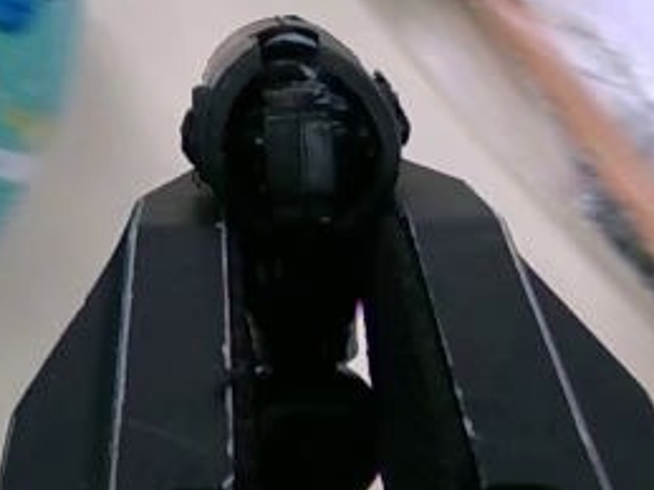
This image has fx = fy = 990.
### Quick check: how far is point (26, 488) from the black fitting @ (294, 122), in inches? Number only.
1.5

### What margin of depth does point (526, 200) have over point (142, 306), in inches? Number only.
15.5

### Does the gap between the lens and the black fitting @ (294, 122) exceed 2 in? Write 1 for yes and 0 for no.
1

